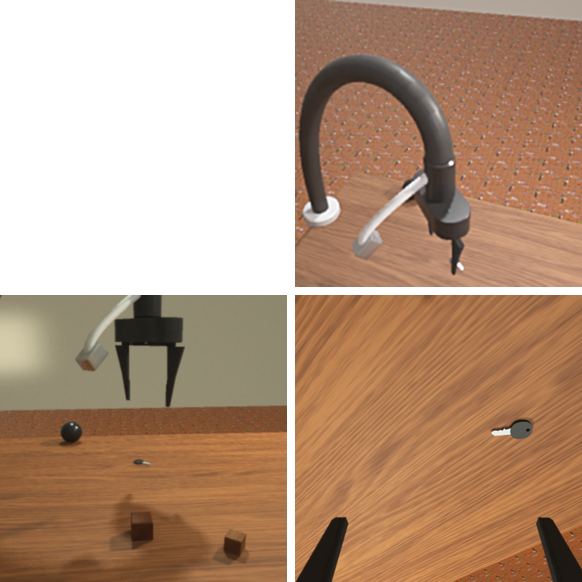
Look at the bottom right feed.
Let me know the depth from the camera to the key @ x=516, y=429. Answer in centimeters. Somewhere near 29.4 centimeters.
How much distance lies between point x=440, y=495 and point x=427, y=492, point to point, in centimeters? Close to 1.8 centimeters.
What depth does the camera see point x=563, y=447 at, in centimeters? Around 31.2 centimeters.
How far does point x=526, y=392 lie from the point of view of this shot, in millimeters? Estimated at 270 millimeters.
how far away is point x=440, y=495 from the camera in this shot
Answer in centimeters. Looks like 36.7 centimeters.
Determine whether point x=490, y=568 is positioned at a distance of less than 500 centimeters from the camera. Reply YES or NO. YES.
